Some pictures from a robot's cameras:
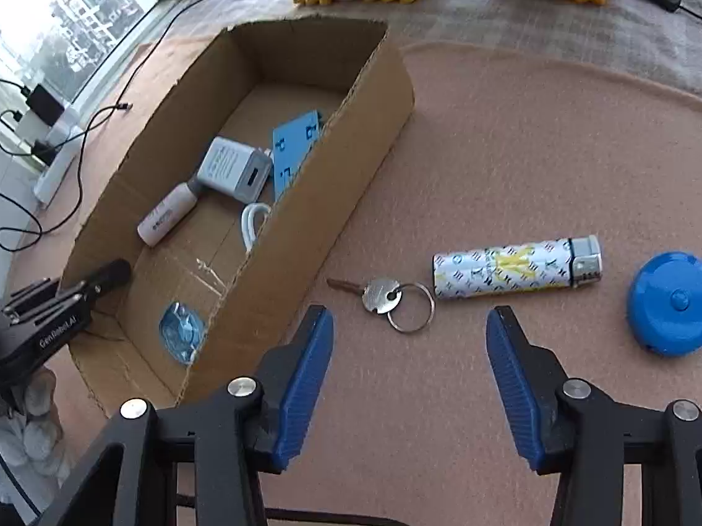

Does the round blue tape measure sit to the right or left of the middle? right
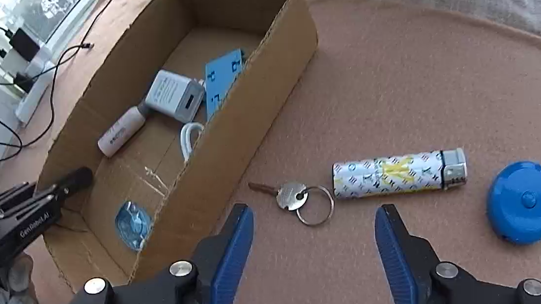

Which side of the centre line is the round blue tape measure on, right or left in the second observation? right
